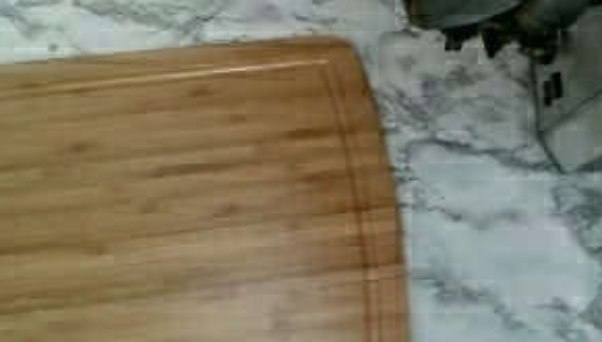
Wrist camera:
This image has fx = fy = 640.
Along the camera's viewing axis, point (x=311, y=1) is 45.6 centimeters out.
The picture puts point (x=501, y=220) at a depth of 42.1 centimeters.
Seen from the camera, point (x=377, y=179) lies at a depth of 41.2 centimeters.
The distance between the camera and point (x=265, y=30) comes out to 45.4 centimeters.
